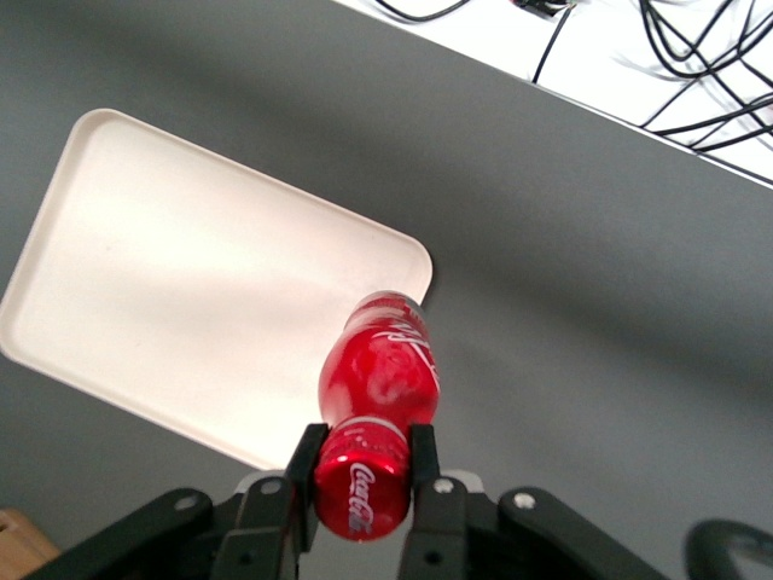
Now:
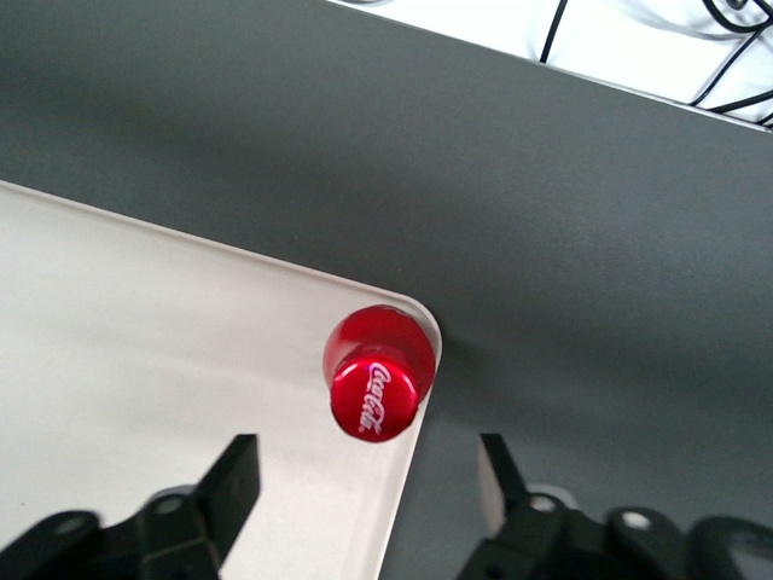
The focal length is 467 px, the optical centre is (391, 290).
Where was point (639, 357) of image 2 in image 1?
[572, 303]
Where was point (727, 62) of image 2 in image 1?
[672, 97]
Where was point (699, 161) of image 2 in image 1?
[638, 168]
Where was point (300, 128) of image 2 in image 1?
[353, 110]
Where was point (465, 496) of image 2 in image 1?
hidden
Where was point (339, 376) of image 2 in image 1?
moved
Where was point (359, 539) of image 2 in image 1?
hidden
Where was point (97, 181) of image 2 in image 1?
[208, 131]
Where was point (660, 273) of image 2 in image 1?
[596, 246]
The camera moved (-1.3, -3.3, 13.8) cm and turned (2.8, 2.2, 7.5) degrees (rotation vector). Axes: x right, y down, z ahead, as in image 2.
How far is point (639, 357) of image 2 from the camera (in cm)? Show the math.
In image 1: (572, 303)
Lens distortion: small
Without the rotation = (572, 303) rotated by (-2.8, -2.2, -7.5) degrees = (554, 303)
Shift in x = 554 - 639 = -85 px
Pixels from centre = 554 - 391 = 163 px
Depth = (focal length * move right - pixels from centre * move ahead) / shift = (467 * (-1.3) - 163 * 13.8) / (-85) = (-607.1 - 2249.4) / (-85) = -2856.5 / (-85) = 33.6 cm
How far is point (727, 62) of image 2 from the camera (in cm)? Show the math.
In image 1: (672, 97)
Lens distortion: small
Without the rotation = (672, 97) rotated by (-2.8, -2.2, -7.5) degrees = (618, 95)
Shift in x = 618 - 727 = -109 px
Pixels from centre = 618 - 391 = 227 px
Depth = (focal length * move right - pixels from centre * move ahead) / shift = (467 * (-1.3) - 227 * 13.8) / (-109) = (-607.1 - 3132.6) / (-109) = -3739.7 / (-109) = 34.3 cm
